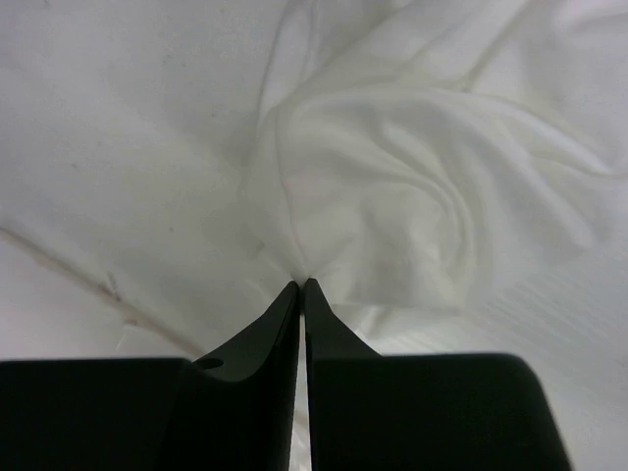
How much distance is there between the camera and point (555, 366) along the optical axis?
0.177 metres

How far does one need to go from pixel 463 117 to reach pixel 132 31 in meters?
0.151

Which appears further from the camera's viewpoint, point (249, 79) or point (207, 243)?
point (207, 243)

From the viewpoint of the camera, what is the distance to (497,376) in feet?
0.107

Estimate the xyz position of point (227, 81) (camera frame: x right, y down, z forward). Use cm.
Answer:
(-4.0, -7.1, 17.3)

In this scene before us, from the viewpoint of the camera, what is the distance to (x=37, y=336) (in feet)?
0.705

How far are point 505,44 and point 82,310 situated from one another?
239mm

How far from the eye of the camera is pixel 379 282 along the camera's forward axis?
0.172 m

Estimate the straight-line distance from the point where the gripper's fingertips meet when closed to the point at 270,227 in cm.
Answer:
4.3

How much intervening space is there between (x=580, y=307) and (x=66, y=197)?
10.01 inches

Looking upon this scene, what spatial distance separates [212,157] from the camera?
0.181 metres

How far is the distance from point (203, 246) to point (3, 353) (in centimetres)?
14.5

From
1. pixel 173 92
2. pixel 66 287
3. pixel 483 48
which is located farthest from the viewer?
pixel 66 287

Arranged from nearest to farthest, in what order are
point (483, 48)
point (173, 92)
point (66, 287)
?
point (483, 48) < point (173, 92) < point (66, 287)

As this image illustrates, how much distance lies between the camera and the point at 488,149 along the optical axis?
156 mm

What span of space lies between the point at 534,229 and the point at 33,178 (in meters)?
0.244

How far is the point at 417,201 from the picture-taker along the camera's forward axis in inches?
6.53

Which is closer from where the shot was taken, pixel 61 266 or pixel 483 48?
pixel 483 48

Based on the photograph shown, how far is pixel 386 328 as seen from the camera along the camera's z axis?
183mm

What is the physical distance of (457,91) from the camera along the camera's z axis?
6.13 inches

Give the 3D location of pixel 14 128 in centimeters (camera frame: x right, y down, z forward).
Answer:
(-15.4, -5.7, 19.4)

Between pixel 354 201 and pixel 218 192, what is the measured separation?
6.5cm

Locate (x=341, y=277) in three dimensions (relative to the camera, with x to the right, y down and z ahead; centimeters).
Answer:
(1.2, 1.7, 17.3)

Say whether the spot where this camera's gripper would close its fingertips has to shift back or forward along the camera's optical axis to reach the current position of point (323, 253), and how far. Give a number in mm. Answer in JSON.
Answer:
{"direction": "forward", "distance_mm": 24}

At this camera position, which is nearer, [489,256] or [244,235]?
[489,256]

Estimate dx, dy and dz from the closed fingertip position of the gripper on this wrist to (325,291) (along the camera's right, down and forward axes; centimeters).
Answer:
(0.9, 0.4, 2.3)

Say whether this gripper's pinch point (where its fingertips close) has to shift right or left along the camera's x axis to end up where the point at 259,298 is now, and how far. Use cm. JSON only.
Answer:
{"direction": "left", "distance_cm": 2.3}
